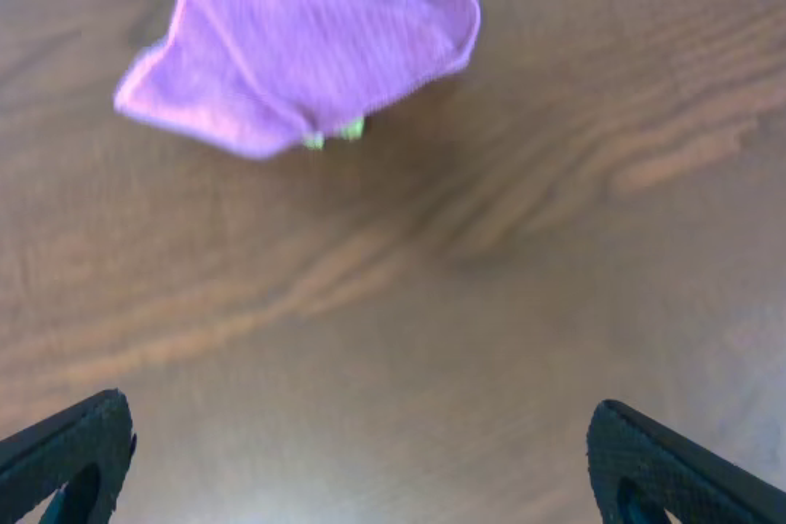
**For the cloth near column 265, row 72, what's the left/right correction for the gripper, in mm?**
56 mm left

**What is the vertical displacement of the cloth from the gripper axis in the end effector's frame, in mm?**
57 mm up

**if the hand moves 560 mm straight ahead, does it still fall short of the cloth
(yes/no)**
no

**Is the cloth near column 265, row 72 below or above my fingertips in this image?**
above

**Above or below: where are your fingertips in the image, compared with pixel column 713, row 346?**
below

